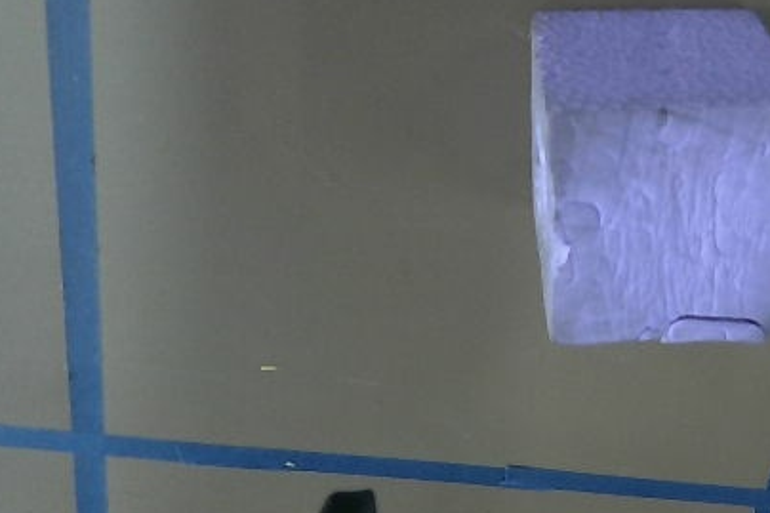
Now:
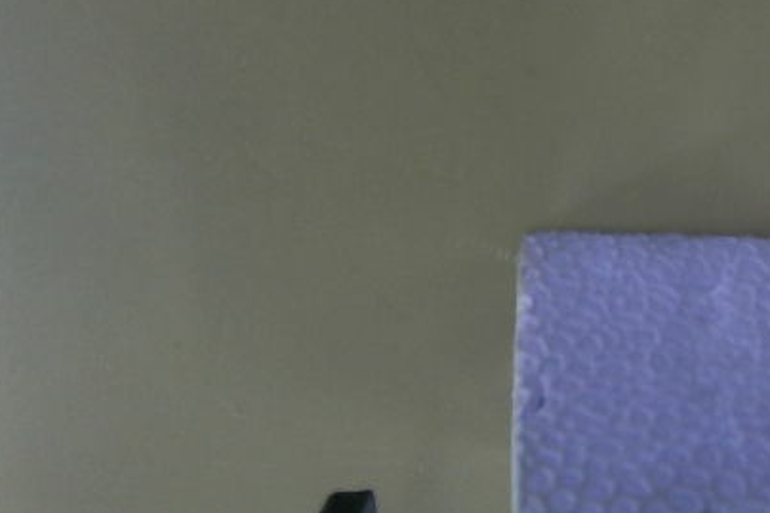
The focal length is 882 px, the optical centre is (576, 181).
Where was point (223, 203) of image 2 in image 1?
out of view
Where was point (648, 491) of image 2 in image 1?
[626, 100]
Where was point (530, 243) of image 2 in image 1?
[539, 14]
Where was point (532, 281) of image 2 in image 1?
[542, 30]
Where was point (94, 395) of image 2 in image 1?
[225, 172]
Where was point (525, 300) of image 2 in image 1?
[538, 39]
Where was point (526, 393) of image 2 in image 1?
[544, 72]
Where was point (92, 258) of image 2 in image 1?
[231, 49]
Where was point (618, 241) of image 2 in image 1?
[600, 12]
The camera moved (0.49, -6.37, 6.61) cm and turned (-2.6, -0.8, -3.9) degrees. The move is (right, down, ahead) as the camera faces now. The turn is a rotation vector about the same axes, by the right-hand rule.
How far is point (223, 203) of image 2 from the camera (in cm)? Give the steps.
Match in image 1: out of view, so can't triangulate
Depth by eye ≈ 15.3 cm
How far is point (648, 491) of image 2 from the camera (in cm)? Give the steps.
Match in image 1: (626, 100)
Lens distortion: small
Corrected for the turn = (626, 100) rotated by (2.6, 0.8, 3.9) degrees = (645, 63)
Shift in y = 63 - 491 = -428 px
Pixels from centre = 63 - 181 = -118 px
Depth = (focal length × move down - pixels from centre × move ahead) / shift = (882 × (-6.37) - (-118) × 6.61) / (-428) = (-5618.34 - (-779.98)) / (-428) = -4838.36 / (-428) = 11.3 cm
